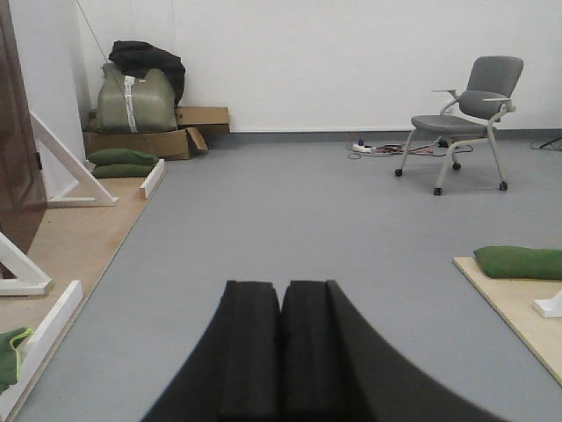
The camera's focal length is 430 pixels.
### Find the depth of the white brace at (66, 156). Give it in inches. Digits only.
97.2

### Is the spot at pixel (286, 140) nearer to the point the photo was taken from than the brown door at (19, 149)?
no

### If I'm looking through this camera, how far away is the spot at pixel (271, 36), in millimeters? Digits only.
3795

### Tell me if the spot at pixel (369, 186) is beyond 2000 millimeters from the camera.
yes

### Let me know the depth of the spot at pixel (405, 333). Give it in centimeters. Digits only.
153.3

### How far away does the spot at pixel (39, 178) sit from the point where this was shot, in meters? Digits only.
2.444

